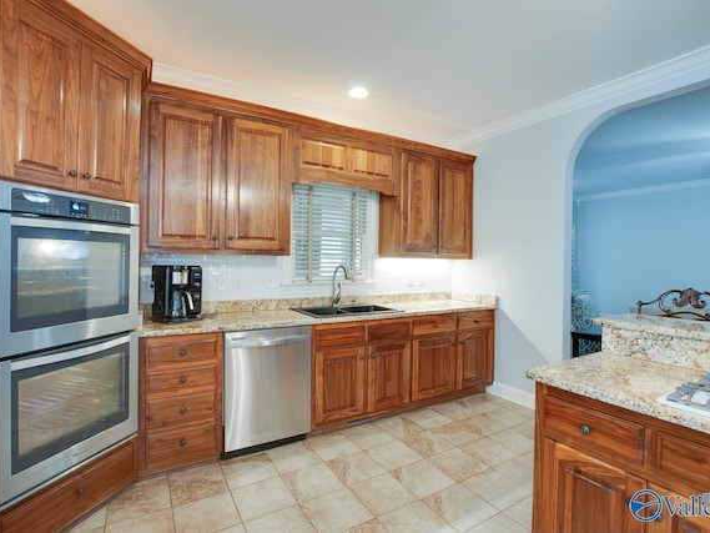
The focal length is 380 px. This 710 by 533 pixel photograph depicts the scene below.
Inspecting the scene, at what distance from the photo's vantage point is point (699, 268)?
6.39 meters

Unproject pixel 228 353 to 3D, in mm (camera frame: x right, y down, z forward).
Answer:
(-823, 571, 2464)

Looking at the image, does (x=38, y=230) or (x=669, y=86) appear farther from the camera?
(x=669, y=86)

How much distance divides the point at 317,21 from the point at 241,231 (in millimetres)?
1445

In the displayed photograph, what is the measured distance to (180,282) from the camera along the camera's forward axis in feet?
8.27

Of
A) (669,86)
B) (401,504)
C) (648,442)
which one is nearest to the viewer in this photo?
(648,442)

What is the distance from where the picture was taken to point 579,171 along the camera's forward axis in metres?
5.82

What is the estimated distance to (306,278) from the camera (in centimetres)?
346

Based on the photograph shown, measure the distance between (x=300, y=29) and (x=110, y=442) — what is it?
2.57 meters

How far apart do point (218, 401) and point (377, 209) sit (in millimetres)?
2319

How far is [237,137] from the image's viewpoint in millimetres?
2753

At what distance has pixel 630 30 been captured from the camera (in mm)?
2238

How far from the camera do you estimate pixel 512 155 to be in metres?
3.74

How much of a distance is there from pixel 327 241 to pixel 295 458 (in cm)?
185

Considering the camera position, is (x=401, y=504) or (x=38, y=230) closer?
(x=38, y=230)

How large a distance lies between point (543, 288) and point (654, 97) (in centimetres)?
166

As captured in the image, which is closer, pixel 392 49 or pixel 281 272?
pixel 392 49

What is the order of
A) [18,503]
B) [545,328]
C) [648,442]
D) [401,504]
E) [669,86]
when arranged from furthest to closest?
[545,328] > [669,86] > [401,504] > [18,503] > [648,442]

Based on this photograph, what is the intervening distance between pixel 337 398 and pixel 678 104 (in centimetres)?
383

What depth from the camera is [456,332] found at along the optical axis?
3.58 meters

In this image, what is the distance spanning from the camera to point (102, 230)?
195 centimetres

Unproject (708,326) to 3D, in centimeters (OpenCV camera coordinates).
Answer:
(164, 28, 178)

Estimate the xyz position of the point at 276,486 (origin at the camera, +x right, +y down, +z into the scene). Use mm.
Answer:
(-470, 1314, 2260)
